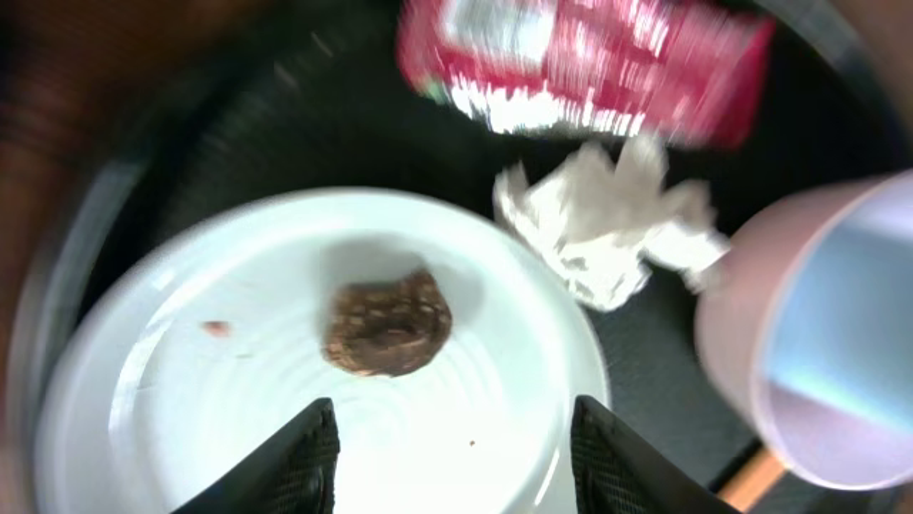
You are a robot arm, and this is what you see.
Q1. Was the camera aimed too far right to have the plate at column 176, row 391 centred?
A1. yes

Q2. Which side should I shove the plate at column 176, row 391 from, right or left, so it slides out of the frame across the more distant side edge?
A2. left

